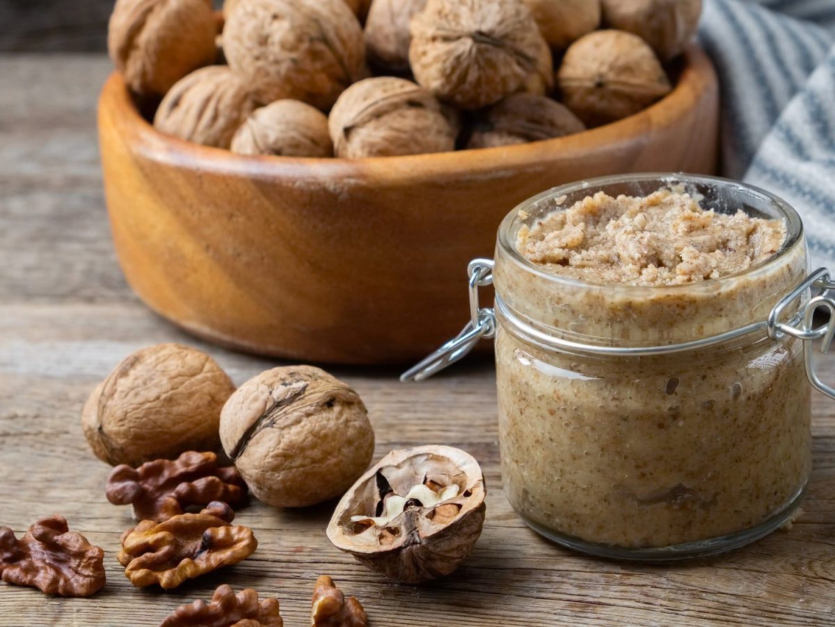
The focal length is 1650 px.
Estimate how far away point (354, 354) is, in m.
0.492
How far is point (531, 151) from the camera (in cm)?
46.4
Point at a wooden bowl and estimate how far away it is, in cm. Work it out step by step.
Pixel: (349, 223)
Endpoints: (120, 260), (712, 164)
Span in pixels = √((712 − 120)² + (260 − 164)²) = 600 px
True span ≈ 17.5 cm
Depth = focal length × true span / span in pixels = 1650 × 17.5 / 600 = 48.1 cm
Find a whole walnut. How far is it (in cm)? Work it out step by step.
Pixel: (297, 436)
Endpoints: (220, 414), (371, 456)
Span in pixels = √((371 − 220)² + (456 − 414)²) = 157 px
True span ≈ 3.9 cm
Depth = focal length × true span / span in pixels = 1650 × 3.9 / 157 = 41.0 cm
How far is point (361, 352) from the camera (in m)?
0.491
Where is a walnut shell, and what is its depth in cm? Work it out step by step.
Pixel: (412, 518)
Endpoints: (337, 547), (483, 480)
Span in pixels = √((483 − 337)² + (547 − 480)²) = 161 px
True span ≈ 3.7 cm
Depth = focal length × true span / span in pixels = 1650 × 3.7 / 161 = 37.9 cm
